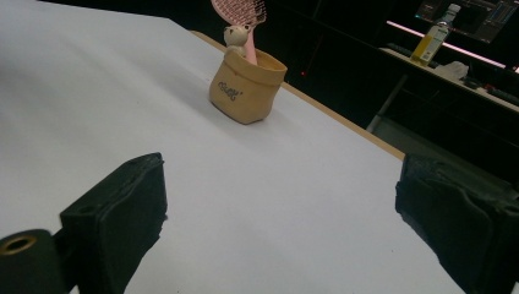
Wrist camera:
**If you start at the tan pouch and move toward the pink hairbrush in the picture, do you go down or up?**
Up

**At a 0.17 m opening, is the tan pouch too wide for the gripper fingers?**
No

